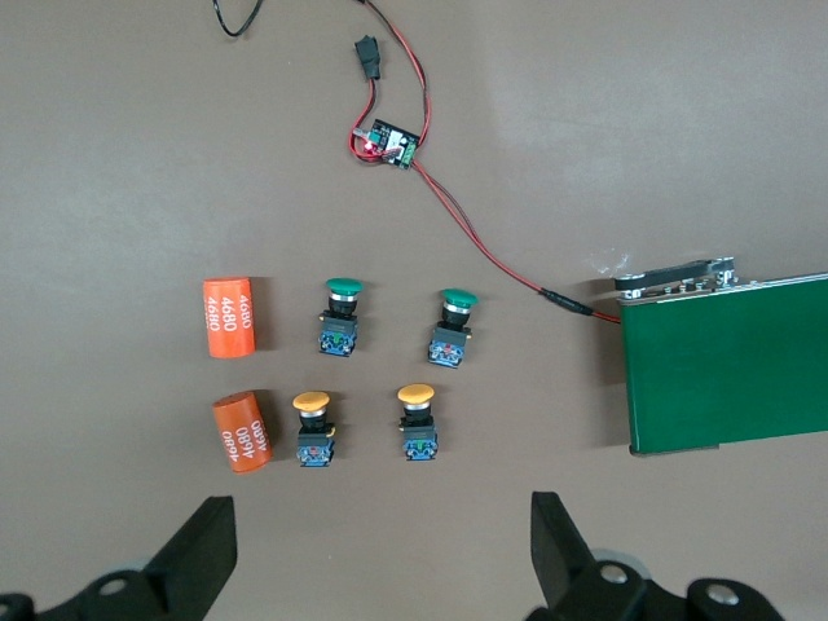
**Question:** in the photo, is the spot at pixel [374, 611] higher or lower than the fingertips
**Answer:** lower

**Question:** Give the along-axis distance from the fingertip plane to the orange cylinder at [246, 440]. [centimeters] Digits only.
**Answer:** 36

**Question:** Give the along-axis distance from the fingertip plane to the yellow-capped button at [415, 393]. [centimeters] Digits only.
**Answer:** 37

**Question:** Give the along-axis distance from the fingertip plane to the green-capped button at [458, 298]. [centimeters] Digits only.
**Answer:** 35

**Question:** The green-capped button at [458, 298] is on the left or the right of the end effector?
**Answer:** right

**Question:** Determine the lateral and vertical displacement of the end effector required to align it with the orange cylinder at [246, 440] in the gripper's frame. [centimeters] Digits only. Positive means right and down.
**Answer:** [-17, 10]

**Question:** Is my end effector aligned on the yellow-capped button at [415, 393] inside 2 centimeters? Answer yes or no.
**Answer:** no

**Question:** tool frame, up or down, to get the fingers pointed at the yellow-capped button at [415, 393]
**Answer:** down

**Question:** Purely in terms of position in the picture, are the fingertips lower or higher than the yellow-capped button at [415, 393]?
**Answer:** lower

